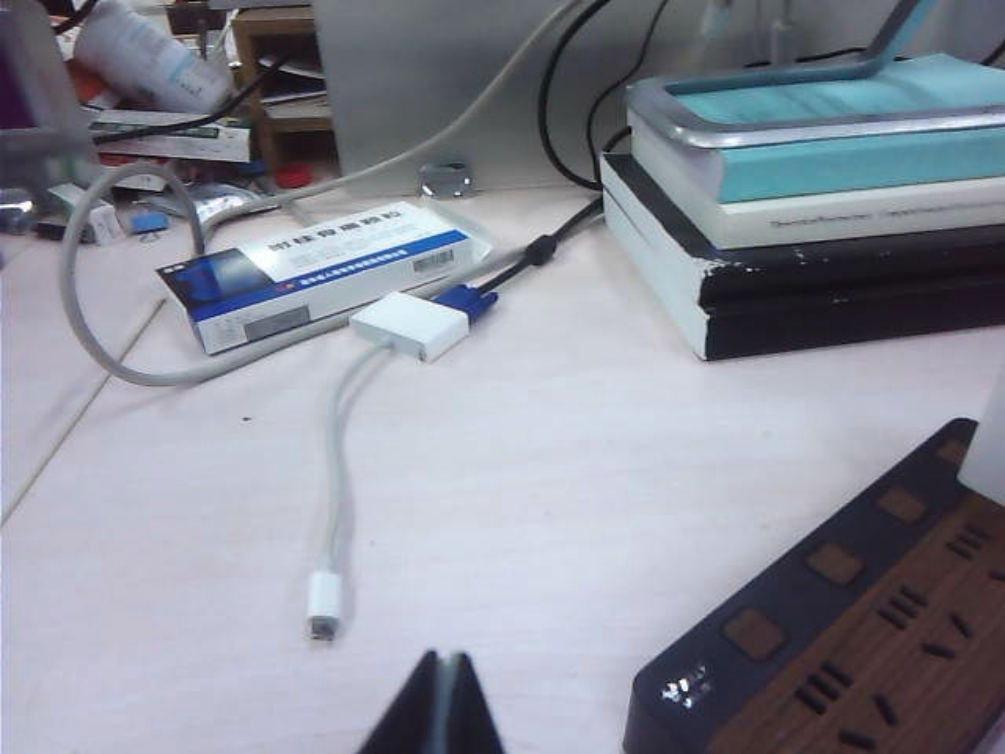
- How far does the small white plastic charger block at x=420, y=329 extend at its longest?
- 0.063 m.
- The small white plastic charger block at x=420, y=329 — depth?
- 0.411 m.
